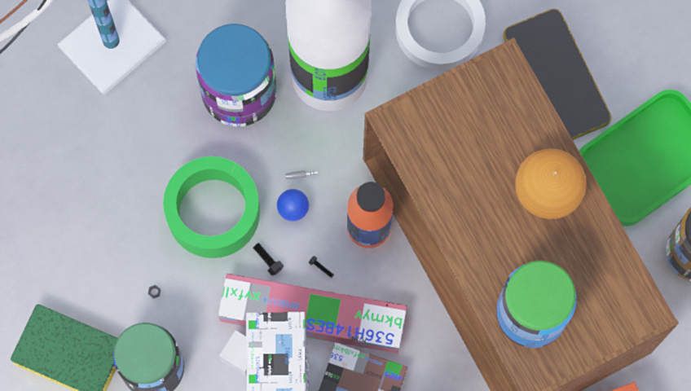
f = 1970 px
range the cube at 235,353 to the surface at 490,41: 0.47 meters.
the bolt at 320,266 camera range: 2.19 meters.
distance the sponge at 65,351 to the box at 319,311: 0.28 meters.
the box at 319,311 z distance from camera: 2.14 meters.
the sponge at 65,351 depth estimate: 2.14 meters.
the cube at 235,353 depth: 2.14 meters.
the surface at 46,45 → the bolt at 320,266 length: 0.41 meters.
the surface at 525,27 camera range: 2.26 meters.
